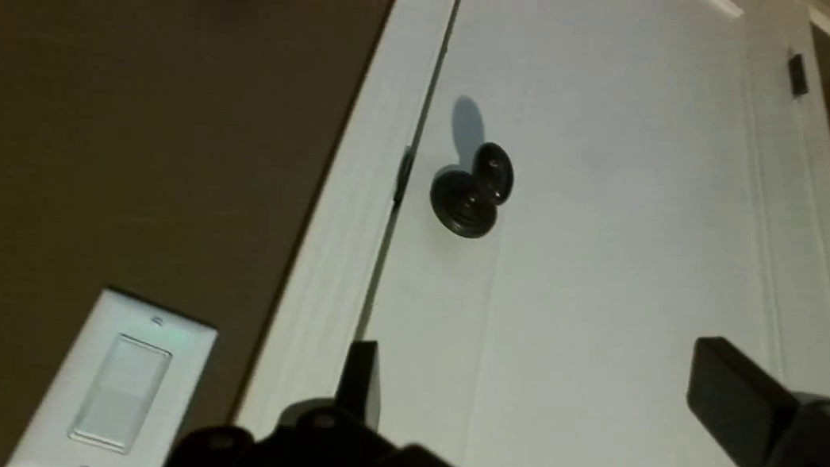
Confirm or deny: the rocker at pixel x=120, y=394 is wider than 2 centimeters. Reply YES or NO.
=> YES
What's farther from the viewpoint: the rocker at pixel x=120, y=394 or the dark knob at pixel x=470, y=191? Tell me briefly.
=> the dark knob
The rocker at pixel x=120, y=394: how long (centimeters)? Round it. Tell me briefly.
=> Around 6 centimeters long.
